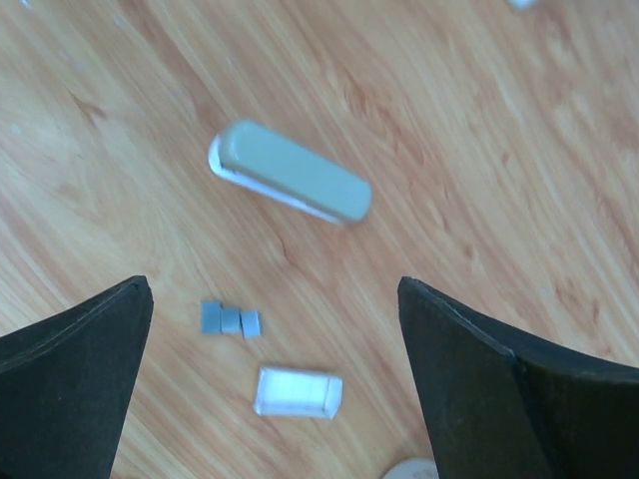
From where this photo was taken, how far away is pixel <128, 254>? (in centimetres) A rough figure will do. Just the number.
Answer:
27
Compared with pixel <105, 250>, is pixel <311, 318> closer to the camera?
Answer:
no
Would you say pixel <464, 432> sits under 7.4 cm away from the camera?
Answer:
no
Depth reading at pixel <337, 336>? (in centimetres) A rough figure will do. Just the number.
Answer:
32
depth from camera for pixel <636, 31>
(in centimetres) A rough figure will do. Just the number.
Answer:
41
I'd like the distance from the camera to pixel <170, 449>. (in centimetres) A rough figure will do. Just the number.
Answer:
28
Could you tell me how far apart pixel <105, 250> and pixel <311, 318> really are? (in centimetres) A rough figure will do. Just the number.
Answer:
15
